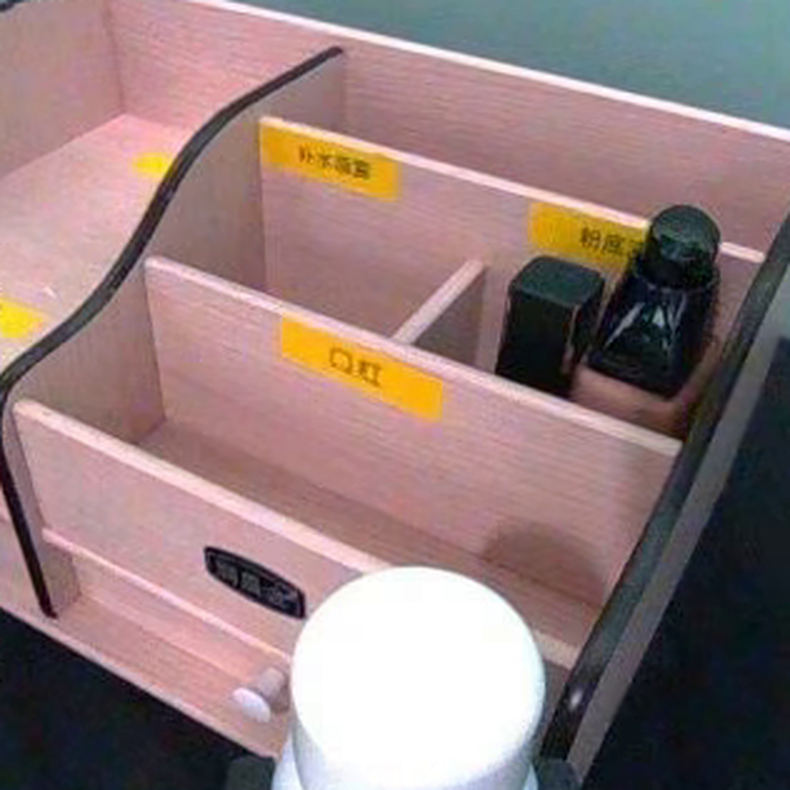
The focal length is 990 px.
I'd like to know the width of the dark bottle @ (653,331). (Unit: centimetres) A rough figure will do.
I'd put it at 2 cm.
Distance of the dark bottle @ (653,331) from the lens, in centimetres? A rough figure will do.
Around 23 cm.
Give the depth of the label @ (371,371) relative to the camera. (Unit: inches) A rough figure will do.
10 in, roughly.
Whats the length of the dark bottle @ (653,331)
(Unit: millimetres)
Approximately 43 mm.
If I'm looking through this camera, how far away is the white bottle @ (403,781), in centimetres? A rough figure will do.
The camera is 12 cm from the white bottle @ (403,781).
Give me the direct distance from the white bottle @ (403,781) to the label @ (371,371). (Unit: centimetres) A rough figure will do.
It comes to 16 cm.
